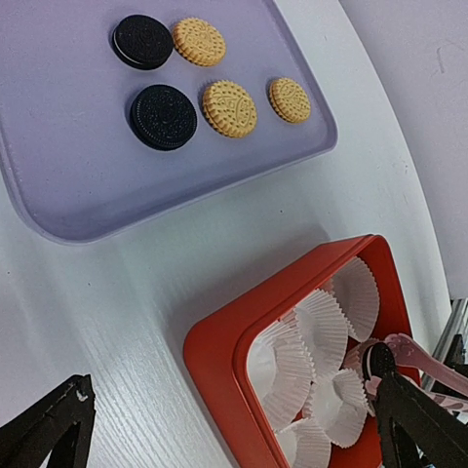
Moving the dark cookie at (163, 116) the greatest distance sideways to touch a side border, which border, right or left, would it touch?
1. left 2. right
2
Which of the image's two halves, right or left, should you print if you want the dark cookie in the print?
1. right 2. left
2
